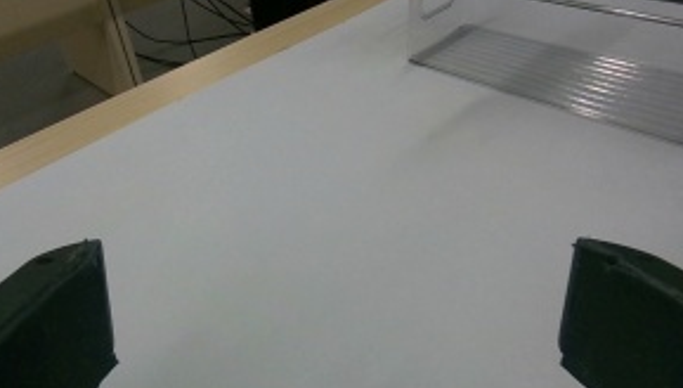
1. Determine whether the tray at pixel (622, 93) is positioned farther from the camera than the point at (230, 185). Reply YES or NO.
YES
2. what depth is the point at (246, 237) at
about 11.6 inches
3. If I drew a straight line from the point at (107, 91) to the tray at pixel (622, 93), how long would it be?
about 73.4 inches
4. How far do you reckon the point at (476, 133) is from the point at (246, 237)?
about 7.0 inches
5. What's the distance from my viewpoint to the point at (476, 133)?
about 14.5 inches
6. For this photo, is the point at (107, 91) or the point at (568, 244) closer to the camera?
the point at (568, 244)
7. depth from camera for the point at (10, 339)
about 2.3 inches
